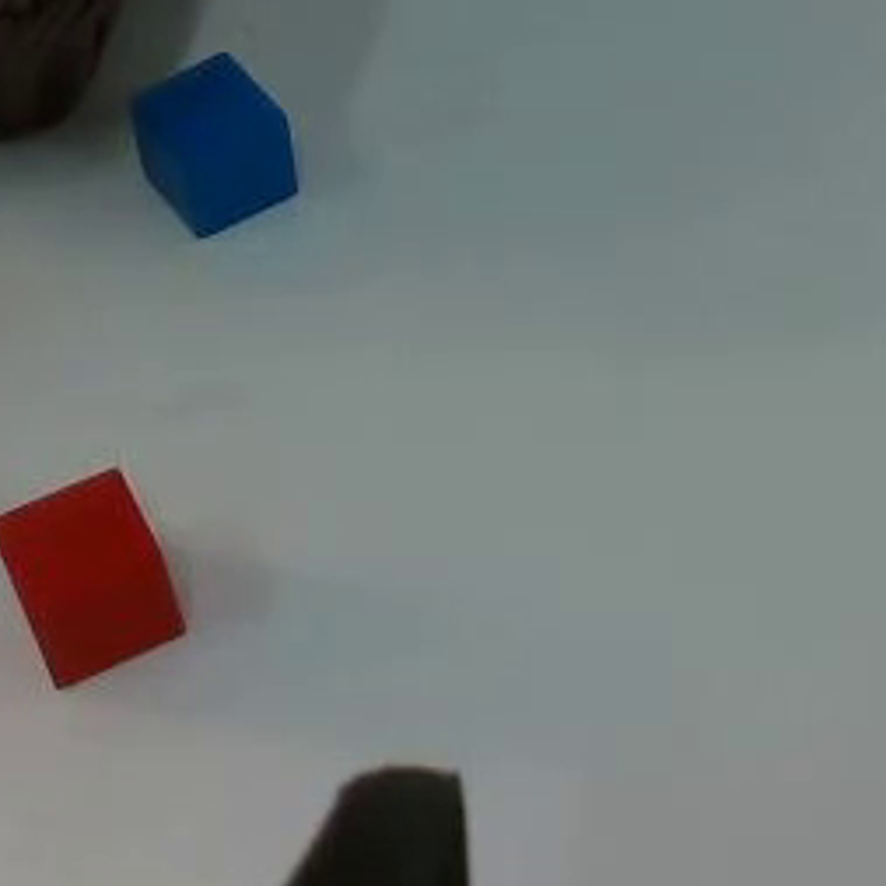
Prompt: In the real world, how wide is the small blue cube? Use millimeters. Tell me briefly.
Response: I'd estimate 40 millimetres.

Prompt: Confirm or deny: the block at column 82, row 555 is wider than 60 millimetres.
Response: no

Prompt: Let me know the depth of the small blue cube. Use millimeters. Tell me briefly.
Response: About 517 millimetres from the camera.

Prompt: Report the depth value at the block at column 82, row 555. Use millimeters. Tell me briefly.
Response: It's roughly 440 millimetres from the lens.

